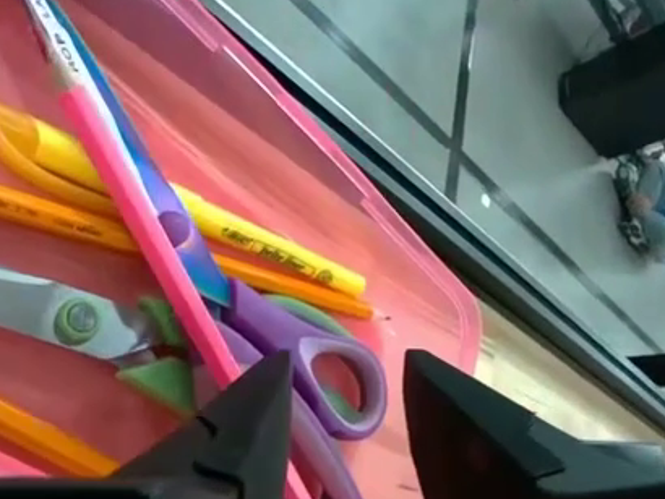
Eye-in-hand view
[request] I'd like to know the vertical offset, gripper frame, from my fingers' line to the pink pencil at [119, 151].
[reply] 4.1 centimeters up
[request] How far forward must the end effector still travel before its fingertips draw even with the pink pencil at [119, 151]?
[reply] 4.8 centimeters
[request] Is the pink pencil at [119, 151] left or right of the gripper, and by how much?
[reply] 6.1 centimeters left
